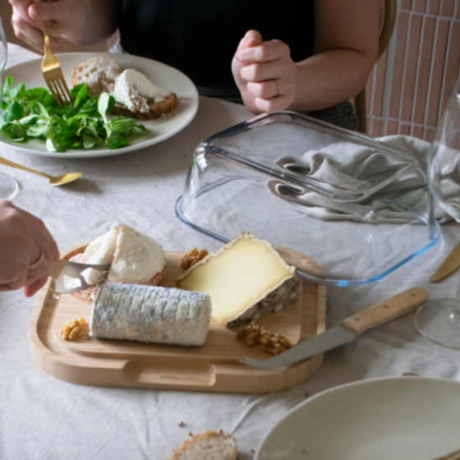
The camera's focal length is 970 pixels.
Input: The glass tray seen at (311, 195) less wide than 0.091 metres?
Output: no
Input: How about the cheese knife seen at (347, 328), does it exceed 0.01 metres across?
Output: yes
Input: How long is the goat cheese log seen at (150, 315) physically (m)? A rough figure will do. Digits only.
Output: 0.11
Input: How wide does the hand have to open to take the ash-rinded cheese seen at (243, 281) (m)? A rough figure will do. Digits only.
Output: 0.12
Input: 0.1 metres wide hole, the goat cheese log seen at (150, 315) pass or not
Output: yes
